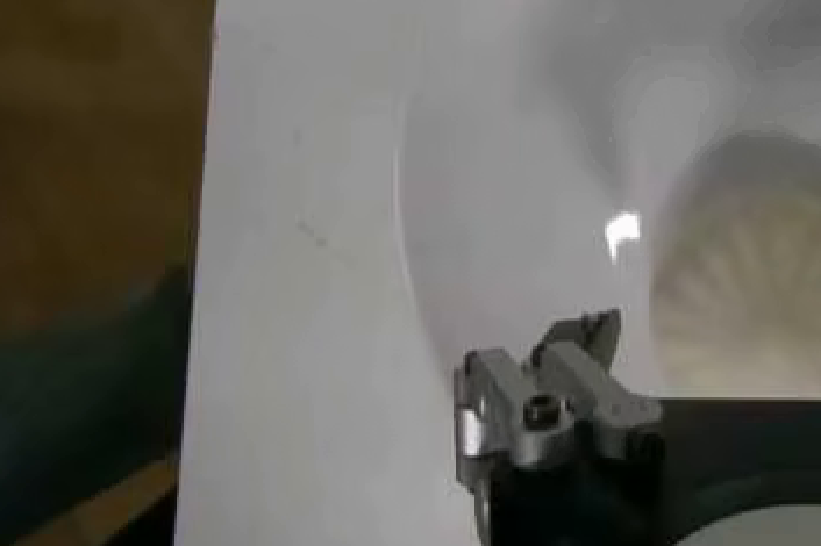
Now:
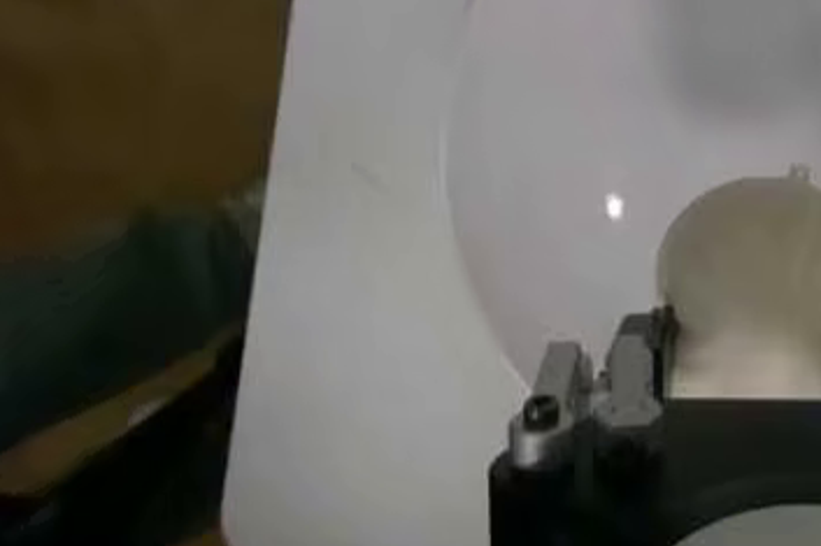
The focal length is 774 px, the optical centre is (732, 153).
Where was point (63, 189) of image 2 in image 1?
[103, 247]
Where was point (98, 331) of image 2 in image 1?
[119, 401]
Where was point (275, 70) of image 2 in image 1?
hidden
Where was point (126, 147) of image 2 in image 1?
[161, 201]
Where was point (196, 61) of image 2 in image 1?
hidden
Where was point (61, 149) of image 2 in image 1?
[99, 207]
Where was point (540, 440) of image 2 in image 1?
on the gripper
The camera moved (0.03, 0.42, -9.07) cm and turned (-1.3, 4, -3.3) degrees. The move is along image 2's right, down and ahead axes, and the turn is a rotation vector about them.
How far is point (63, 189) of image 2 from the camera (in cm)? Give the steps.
In image 1: (103, 247)
Lens distortion: small
With the camera's turn undone = (103, 247) rotated by (1.3, -4, 3.3) degrees = (5, 194)
Disparity in x = 5 - 63 = -58 px
Pixels from centre = 5 - 732 = -727 px
Depth = (focal length * move right - pixels from centre * move ahead) / disparity = (774 * 0.03 - (-727) * (-9.07)) / (-58) = (23.22 - 6593.89) / (-58) = -6570.67 / (-58) = 113.3 cm
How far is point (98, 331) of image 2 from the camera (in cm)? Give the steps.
In image 1: (119, 401)
Lens distortion: small
With the camera's turn undone = (119, 401) rotated by (1.3, -4, 3.3) degrees = (17, 357)
Disparity in x = 17 - 98 = -81 px
Pixels from centre = 17 - 732 = -715 px
Depth = (focal length * move right - pixels from centre * move ahead) / disparity = (774 * 0.03 - (-715) * (-9.07)) / (-81) = (23.22 - 6485.05) / (-81) = -6461.83 / (-81) = 79.8 cm
